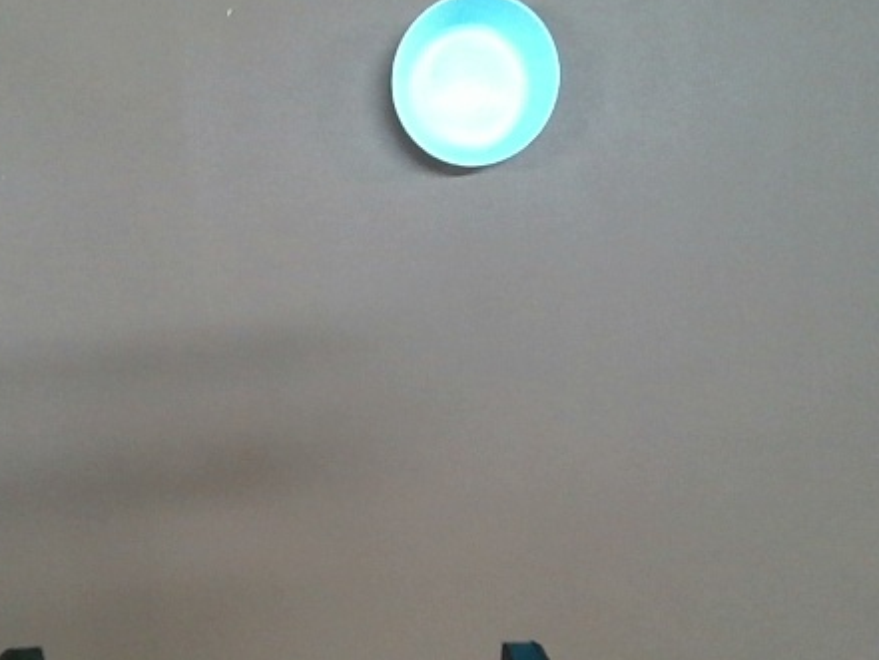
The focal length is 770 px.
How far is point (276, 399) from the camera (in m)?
0.65
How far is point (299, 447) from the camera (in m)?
0.65
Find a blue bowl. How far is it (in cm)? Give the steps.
Position in the image: (477, 62)
Endpoints: (414, 139), (537, 16)
Size in the image = √((537 − 414)² + (139 − 16)²) = 174 px
True size ≈ 12.2 cm
Depth = focal length × true size ÷ size in the image = 770 × 12.2 ÷ 174 = 54.0 cm
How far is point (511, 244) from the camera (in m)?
0.61
